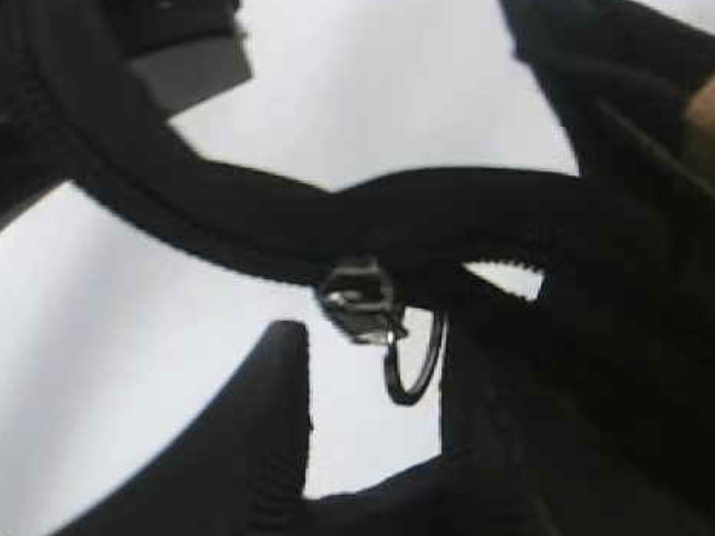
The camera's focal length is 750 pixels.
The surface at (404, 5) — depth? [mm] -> 319mm.
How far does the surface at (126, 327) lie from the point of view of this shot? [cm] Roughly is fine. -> 38cm.
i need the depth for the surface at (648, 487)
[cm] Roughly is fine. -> 7cm.
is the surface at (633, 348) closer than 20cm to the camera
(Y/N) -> Y.
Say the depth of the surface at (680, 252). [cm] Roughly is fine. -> 10cm.
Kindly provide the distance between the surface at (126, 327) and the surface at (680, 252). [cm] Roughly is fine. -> 32cm.
